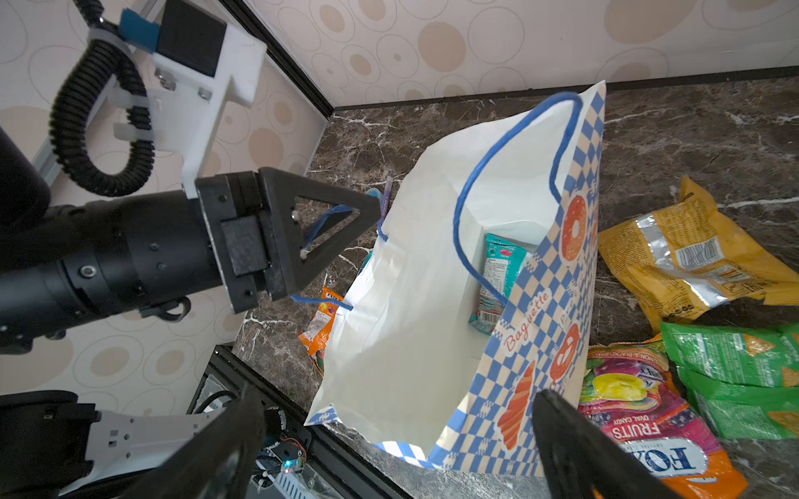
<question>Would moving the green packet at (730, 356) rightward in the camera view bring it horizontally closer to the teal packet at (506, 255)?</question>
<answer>no</answer>
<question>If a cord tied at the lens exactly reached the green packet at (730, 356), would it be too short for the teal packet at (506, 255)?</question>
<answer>yes</answer>
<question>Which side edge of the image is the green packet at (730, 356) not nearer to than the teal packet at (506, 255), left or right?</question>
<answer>left</answer>
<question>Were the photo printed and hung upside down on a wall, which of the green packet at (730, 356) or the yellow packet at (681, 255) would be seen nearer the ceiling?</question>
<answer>the green packet</answer>
